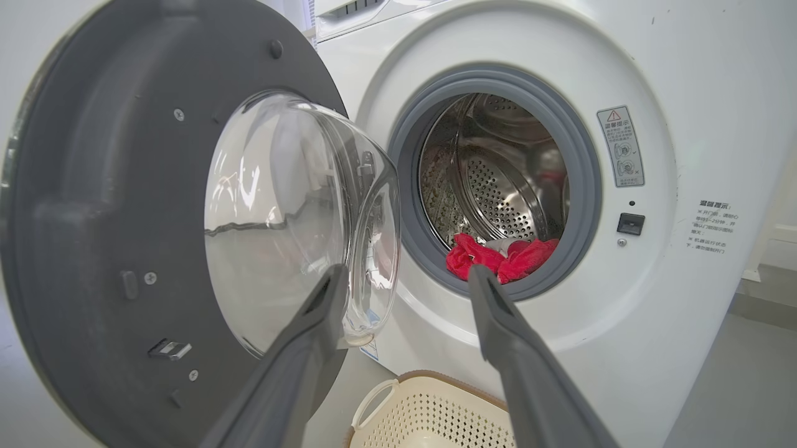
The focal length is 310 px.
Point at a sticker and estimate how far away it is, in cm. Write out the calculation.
Position in the image: (613, 117)
Opposite edges: (612, 108), (632, 186)
Size in pixels = sqrt((632 - 612)^2 + (186 - 108)^2) = 81 px
Real size ≈ 8.2 cm
Distance from the camera = focal length * real size / size in pixels = 310 * 8.2 / 81 = 31.4 cm
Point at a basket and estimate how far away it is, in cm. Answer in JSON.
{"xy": [438, 414], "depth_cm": 56.0}
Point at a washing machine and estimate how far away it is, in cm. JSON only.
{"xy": [574, 123], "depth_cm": 32.5}
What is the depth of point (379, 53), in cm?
45.3
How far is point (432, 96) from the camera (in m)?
0.429
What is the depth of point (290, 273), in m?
0.271
